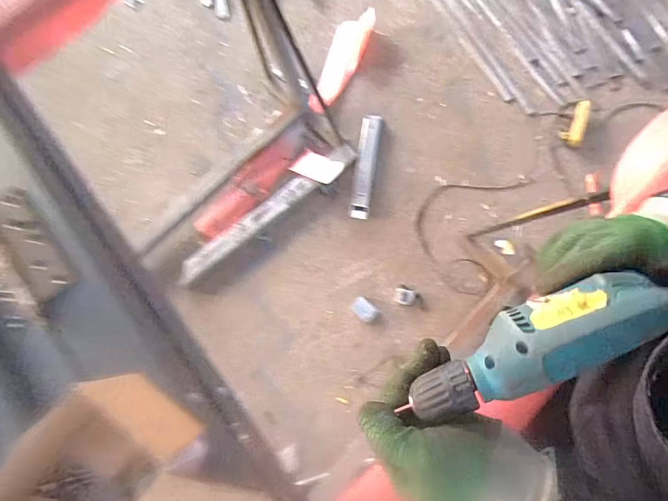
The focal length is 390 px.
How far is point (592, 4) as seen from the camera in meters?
1.833

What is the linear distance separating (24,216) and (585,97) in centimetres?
190.0

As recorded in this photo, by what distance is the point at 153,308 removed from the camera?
0.544 metres

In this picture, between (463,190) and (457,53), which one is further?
(457,53)

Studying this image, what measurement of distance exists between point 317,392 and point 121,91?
157.1cm

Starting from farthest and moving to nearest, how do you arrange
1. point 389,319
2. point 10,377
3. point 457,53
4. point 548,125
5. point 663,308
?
point 457,53
point 548,125
point 389,319
point 10,377
point 663,308

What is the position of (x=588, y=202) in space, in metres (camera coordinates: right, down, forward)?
(0.505, -0.095, 0.722)

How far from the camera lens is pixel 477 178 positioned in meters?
1.478

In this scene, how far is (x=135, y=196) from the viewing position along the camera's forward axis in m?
1.672

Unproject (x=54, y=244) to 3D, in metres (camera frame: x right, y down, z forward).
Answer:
(-0.335, -0.007, 0.518)

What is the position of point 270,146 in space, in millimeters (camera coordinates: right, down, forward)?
(-241, -407, 1571)

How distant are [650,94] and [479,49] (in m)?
0.754

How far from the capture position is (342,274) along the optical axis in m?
1.450

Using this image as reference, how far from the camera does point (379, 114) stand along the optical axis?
1.598 metres

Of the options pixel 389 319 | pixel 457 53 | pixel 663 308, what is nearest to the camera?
pixel 663 308

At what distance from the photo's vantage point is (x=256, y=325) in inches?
55.85

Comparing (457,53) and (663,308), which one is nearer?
(663,308)

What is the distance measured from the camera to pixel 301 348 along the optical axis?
54.38 inches

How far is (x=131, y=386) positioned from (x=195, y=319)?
111.3 centimetres

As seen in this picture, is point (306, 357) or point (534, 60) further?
point (534, 60)

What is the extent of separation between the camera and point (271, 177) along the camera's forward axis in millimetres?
1581

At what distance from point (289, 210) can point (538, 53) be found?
1.327 meters

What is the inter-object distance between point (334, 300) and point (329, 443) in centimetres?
48.0
